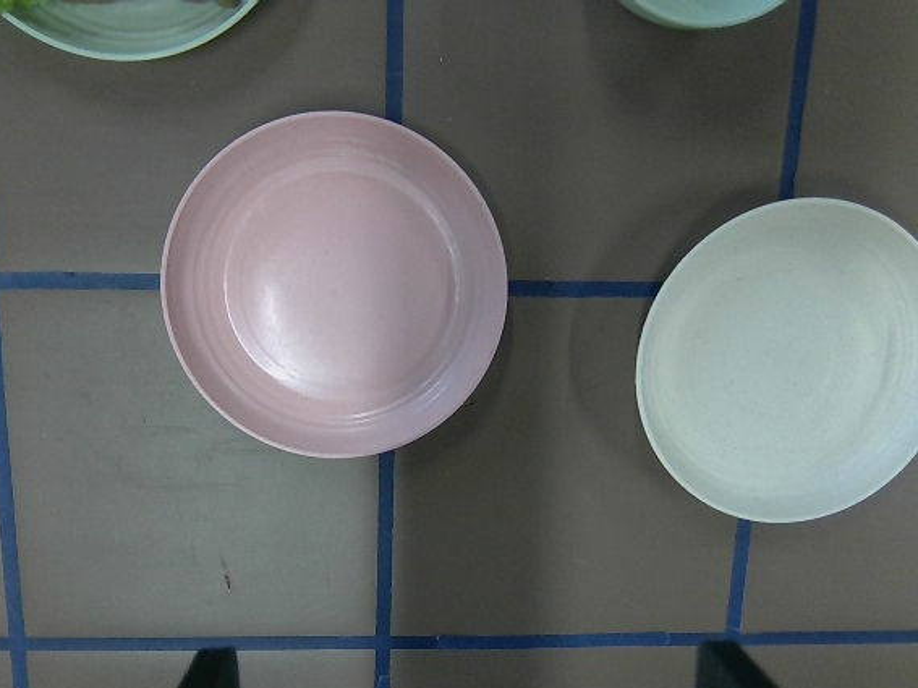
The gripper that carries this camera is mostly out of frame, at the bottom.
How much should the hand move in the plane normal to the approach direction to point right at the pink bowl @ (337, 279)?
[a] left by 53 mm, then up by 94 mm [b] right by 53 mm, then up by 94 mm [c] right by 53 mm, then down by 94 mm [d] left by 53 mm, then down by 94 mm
a
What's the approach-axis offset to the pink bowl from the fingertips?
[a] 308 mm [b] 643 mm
a
